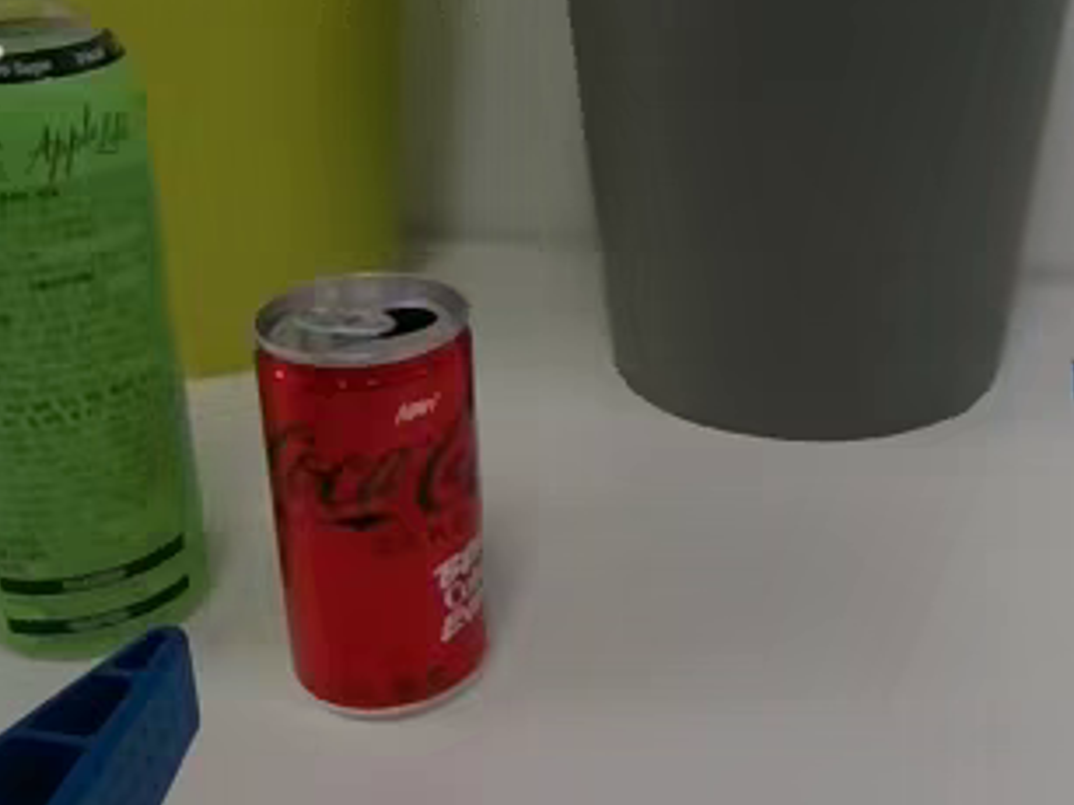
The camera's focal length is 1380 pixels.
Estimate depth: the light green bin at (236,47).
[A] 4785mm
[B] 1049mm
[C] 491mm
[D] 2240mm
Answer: C
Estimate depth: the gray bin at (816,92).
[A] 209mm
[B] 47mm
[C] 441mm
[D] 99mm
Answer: C
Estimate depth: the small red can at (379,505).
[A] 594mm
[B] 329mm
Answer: B
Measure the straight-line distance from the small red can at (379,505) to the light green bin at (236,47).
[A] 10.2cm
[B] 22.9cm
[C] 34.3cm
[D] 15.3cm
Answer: B
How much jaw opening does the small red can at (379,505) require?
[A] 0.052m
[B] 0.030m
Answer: A
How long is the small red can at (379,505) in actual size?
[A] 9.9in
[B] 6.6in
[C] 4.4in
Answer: C
